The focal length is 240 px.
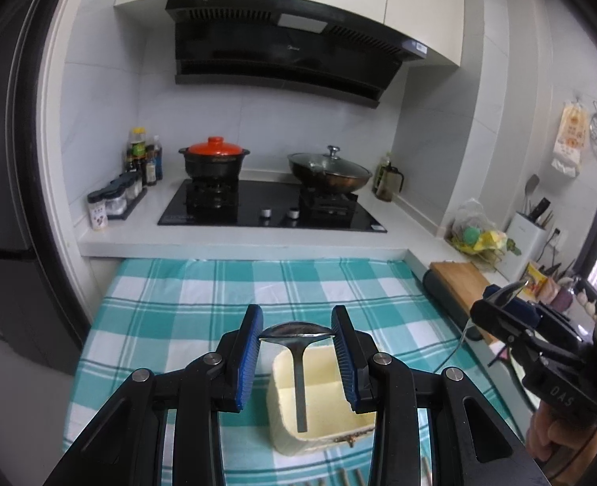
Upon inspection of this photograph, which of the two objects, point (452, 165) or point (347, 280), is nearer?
point (347, 280)

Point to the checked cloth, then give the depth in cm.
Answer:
(171,304), 46.1 cm

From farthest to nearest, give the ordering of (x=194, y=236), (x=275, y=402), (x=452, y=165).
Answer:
(x=452, y=165), (x=194, y=236), (x=275, y=402)

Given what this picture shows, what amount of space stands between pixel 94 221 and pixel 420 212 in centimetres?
119.1

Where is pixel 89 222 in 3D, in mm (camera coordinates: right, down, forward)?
(-617, -67, 528)

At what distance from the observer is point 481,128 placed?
65.3cm

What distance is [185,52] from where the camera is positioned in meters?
0.608

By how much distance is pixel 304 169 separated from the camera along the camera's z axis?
0.783 meters

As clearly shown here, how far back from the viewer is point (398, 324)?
520 mm

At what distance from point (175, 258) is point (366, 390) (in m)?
0.614

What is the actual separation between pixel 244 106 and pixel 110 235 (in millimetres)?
735

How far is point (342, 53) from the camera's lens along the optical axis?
70.8cm

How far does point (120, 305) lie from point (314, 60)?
3.235 feet

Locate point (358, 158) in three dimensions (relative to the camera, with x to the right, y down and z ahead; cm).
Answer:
(30.1, -42.1, 114.7)

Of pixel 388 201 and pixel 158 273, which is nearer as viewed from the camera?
pixel 158 273

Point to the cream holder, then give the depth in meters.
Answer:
[321,427], 0.297 meters

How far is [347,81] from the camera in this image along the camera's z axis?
2.744 ft

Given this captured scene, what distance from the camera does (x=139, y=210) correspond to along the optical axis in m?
0.672

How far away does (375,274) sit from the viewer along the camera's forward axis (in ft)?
2.226

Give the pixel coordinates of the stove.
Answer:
(273, 205)
